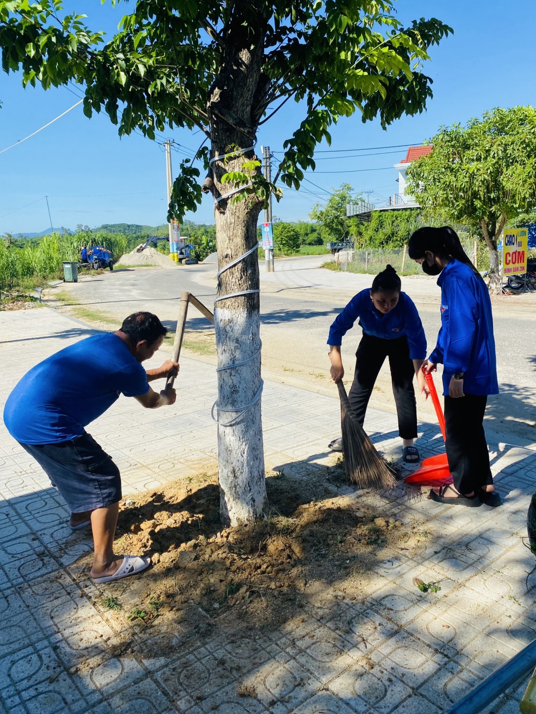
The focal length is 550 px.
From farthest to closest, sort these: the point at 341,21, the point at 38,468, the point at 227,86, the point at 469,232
the point at 469,232, the point at 38,468, the point at 227,86, the point at 341,21

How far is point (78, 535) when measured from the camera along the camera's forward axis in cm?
349

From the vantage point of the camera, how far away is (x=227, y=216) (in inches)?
122

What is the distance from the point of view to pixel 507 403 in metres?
6.37

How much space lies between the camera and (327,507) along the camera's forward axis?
3.67 meters

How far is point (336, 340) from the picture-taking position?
434 centimetres

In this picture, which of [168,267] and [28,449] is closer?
[28,449]

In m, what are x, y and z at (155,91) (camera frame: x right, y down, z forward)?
(-0.60, -1.40, 2.92)

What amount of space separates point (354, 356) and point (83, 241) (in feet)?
130

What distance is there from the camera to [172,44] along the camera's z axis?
115 inches

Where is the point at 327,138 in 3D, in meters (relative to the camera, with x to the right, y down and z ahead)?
(0.31, -1.13, 2.87)

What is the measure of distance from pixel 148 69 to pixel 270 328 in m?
9.71

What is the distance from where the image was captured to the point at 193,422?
5.79 m

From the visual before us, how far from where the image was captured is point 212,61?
3379 millimetres

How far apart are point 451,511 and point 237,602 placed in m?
1.67

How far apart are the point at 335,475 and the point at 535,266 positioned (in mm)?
16760

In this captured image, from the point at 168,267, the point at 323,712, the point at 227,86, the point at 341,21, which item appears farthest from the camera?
the point at 168,267

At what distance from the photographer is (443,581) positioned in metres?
2.91

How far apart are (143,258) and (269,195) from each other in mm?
50069

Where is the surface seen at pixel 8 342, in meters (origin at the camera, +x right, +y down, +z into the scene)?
(-5.40, -0.31, 11.52)

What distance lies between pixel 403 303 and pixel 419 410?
2.31 m

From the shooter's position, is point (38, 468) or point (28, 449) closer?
point (28, 449)

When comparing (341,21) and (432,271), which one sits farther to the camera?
(432,271)
